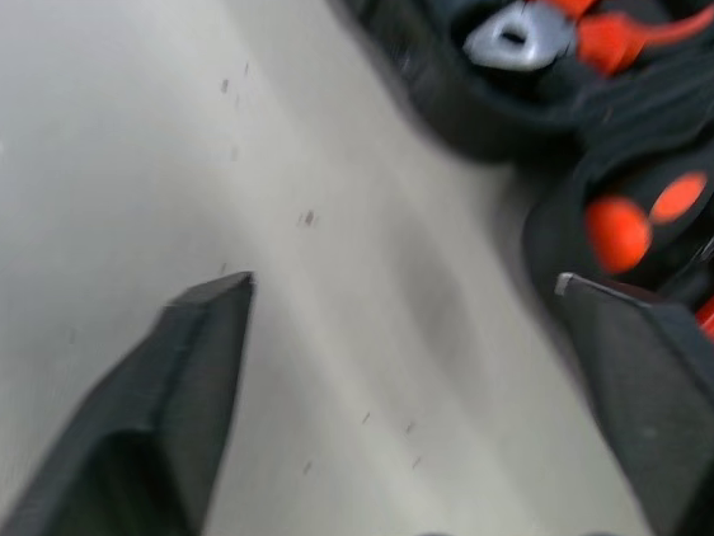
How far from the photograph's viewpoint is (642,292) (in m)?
0.08

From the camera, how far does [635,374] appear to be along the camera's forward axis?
7.6cm

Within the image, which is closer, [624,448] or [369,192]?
[624,448]

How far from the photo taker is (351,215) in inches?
5.45

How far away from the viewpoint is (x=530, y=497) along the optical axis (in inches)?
5.04

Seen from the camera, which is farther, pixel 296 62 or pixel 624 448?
pixel 296 62

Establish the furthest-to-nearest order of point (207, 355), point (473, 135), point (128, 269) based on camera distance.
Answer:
point (473, 135) → point (128, 269) → point (207, 355)

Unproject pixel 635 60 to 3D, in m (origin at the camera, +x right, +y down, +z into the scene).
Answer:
(0.089, -0.067, 0.155)

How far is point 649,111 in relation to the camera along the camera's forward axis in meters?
0.15

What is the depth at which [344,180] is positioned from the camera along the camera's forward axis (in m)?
0.14

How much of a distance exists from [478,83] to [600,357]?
0.266 ft

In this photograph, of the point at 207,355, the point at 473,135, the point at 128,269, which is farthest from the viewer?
the point at 473,135

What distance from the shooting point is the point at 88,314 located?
0.359ft

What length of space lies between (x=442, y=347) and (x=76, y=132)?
10.8 centimetres

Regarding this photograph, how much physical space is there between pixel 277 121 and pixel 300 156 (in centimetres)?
1.2

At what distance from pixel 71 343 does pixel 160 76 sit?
7.3 centimetres

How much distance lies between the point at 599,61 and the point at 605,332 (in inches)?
3.96

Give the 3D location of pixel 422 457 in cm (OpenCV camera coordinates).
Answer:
(1.6, 4.7, 12.4)

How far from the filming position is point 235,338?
0.294ft

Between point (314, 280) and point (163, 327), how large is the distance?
5.8 cm

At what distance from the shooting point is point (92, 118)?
12.5 centimetres

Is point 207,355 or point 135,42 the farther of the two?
point 135,42

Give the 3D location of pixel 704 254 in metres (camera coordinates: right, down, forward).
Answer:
(0.107, -0.004, 0.150)
